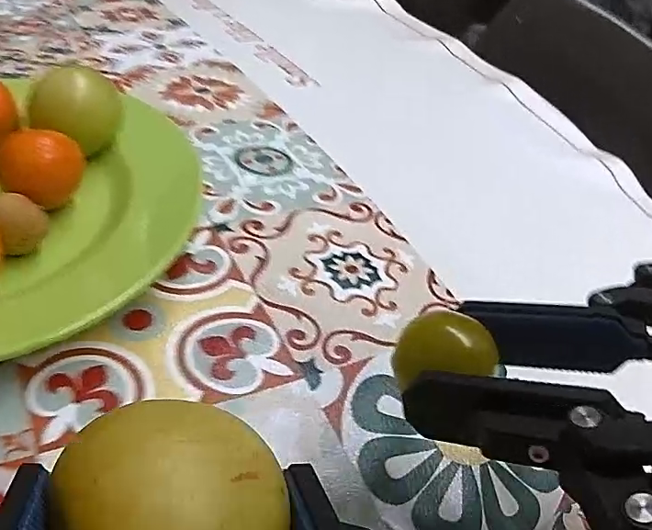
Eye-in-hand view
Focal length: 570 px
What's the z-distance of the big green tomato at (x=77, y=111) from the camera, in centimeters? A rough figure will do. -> Depth: 24cm.
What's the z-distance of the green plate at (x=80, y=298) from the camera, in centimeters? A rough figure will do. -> Depth: 19cm.
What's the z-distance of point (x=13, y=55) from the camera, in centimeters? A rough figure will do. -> Depth: 37cm.
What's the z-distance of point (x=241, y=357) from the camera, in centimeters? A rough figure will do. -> Depth: 21cm.
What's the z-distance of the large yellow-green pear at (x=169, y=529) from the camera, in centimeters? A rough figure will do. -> Depth: 9cm.
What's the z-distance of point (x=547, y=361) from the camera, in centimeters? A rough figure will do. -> Depth: 16cm.
